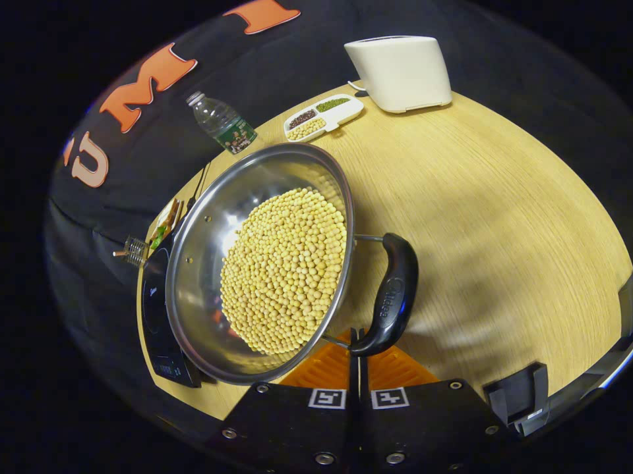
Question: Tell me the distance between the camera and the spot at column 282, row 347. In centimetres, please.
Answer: 16.2 cm

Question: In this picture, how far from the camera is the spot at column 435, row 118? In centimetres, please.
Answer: 20.2 cm

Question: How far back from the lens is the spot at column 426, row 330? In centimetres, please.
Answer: 11.8 cm

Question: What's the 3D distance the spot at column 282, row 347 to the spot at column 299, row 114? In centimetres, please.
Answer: 44.3 cm

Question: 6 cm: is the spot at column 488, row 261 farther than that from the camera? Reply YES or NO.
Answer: YES

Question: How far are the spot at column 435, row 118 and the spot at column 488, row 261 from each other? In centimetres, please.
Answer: 22.0 cm

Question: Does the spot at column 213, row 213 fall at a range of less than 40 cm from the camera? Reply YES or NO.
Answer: YES

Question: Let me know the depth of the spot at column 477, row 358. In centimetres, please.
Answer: 8.8 cm

